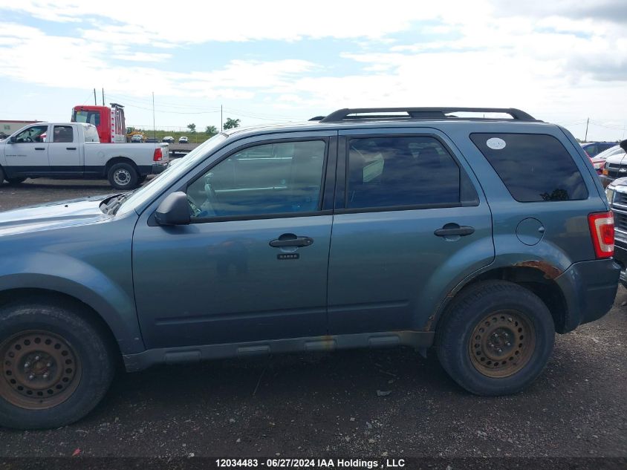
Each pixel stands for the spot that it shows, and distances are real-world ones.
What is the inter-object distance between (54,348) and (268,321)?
1.32m

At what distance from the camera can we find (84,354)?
3274 mm

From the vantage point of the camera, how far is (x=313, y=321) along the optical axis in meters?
3.50

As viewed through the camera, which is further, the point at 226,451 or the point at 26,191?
the point at 26,191

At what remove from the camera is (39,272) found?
10.2 ft

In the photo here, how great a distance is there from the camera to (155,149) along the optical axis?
49.7ft

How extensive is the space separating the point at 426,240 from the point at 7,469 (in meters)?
2.76

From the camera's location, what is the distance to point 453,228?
3.52 meters

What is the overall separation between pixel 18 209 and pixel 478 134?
137 inches

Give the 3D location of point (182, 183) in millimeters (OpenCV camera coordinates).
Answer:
(-836, -332, 3420)

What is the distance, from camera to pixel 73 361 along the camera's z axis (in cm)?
333

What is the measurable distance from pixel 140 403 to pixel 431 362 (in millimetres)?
2221

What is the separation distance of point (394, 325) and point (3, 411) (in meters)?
2.50

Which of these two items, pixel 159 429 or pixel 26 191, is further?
pixel 26 191

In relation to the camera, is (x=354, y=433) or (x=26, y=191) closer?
(x=354, y=433)

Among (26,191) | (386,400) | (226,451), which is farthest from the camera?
(26,191)

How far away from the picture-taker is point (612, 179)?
29.7 ft

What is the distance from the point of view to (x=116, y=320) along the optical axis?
10.7ft

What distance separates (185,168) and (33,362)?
1.52m

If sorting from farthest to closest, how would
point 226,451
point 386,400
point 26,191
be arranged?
point 26,191 > point 386,400 > point 226,451

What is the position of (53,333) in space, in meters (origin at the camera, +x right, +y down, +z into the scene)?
(-1.57, 0.59, 3.24)

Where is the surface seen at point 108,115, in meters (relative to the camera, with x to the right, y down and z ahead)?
(-8.38, -4.88, 21.88)

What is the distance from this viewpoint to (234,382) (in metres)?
3.93
